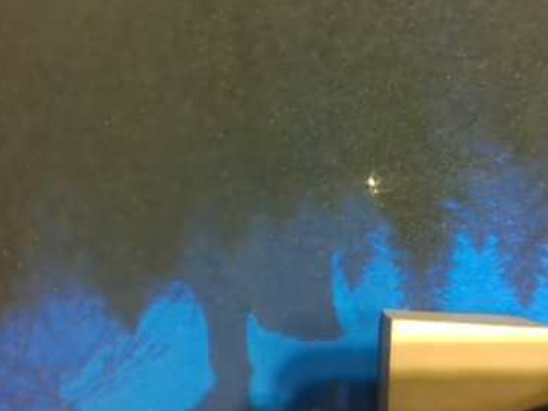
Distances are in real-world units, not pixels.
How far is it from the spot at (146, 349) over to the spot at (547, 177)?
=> Approx. 16.0 centimetres
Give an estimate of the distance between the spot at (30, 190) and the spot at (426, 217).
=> Approx. 14.6 centimetres
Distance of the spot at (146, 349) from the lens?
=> Approx. 25.0 centimetres
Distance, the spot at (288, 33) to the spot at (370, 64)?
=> Approx. 3.3 centimetres
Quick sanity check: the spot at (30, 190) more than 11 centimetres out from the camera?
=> Yes
